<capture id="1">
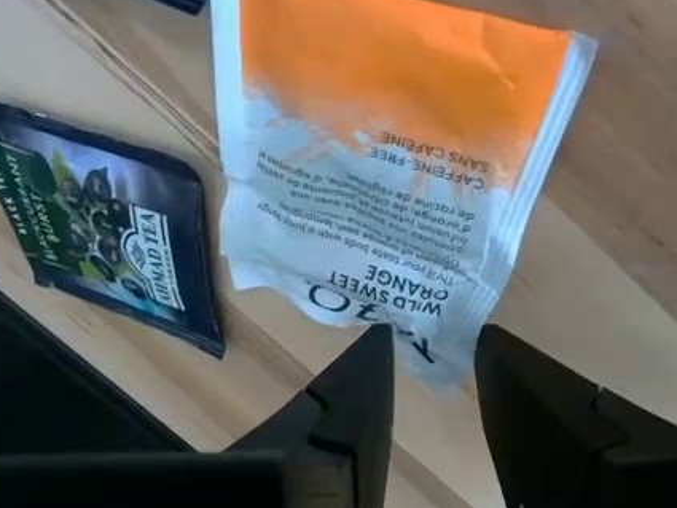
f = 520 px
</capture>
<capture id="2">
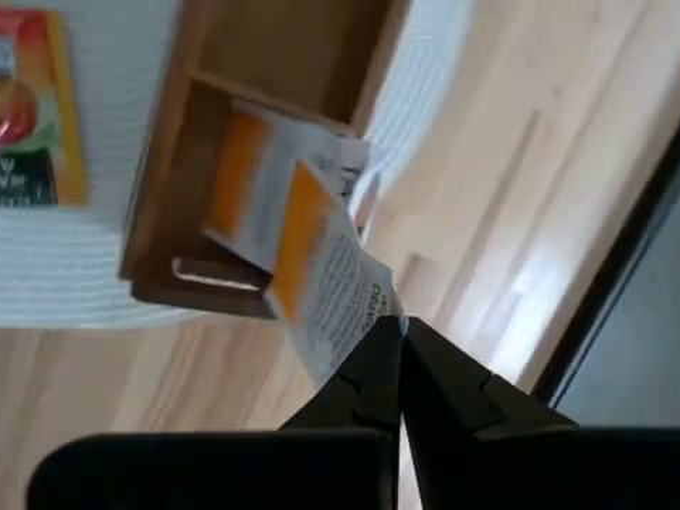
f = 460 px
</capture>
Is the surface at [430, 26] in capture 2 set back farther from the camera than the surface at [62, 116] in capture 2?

yep

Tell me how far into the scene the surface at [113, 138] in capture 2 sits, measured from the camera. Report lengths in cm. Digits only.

20.2

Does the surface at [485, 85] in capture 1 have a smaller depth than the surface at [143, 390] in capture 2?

yep

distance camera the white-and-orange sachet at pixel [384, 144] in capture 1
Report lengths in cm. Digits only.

9.8

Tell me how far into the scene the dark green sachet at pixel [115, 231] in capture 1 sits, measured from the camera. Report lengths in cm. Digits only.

14.4

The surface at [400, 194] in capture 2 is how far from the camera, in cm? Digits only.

27.1

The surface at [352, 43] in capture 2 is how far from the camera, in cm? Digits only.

22.0

